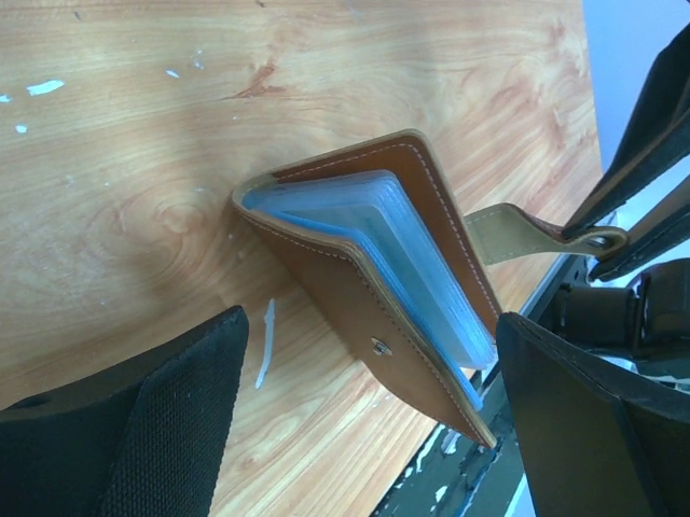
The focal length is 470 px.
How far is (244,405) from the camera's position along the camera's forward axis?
0.17 meters

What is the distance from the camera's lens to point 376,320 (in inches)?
5.69

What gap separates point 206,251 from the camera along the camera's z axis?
0.534 feet

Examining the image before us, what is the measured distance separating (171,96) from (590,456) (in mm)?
152

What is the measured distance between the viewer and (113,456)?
7.3 cm

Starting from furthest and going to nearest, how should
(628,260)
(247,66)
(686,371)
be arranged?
(686,371) > (247,66) > (628,260)

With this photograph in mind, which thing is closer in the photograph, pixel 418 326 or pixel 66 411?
pixel 66 411

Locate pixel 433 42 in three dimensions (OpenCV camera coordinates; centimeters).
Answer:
(5.3, -12.9, 27.5)

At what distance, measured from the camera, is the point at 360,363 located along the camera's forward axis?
0.22m

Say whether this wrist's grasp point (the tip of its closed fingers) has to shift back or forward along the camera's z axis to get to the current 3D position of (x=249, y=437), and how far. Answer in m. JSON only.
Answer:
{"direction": "forward", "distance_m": 0.026}

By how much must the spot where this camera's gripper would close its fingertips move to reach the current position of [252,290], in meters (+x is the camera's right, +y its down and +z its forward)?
(-0.043, -0.008, 0.028)

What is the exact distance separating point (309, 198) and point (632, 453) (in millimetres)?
109

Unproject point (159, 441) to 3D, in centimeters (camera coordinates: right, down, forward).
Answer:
(-3.4, 3.4, 8.8)

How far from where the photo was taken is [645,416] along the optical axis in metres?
0.07

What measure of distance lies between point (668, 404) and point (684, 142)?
67 millimetres

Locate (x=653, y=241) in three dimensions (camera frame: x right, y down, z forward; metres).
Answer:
(0.079, -0.004, 0.113)

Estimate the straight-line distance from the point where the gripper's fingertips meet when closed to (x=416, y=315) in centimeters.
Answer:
1.8

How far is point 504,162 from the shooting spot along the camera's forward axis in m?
0.35

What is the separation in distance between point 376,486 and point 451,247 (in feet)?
0.47

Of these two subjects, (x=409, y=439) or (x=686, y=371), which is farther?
(x=686, y=371)

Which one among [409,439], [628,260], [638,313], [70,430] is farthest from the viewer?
[638,313]

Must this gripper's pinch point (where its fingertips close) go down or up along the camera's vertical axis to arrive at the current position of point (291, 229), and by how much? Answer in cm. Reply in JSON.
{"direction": "up", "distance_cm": 2.8}

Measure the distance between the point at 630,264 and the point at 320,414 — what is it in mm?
137

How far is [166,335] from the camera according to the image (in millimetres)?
152

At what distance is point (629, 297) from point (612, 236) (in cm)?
30.9

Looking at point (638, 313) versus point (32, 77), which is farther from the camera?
point (638, 313)

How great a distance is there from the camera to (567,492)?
0.09 meters
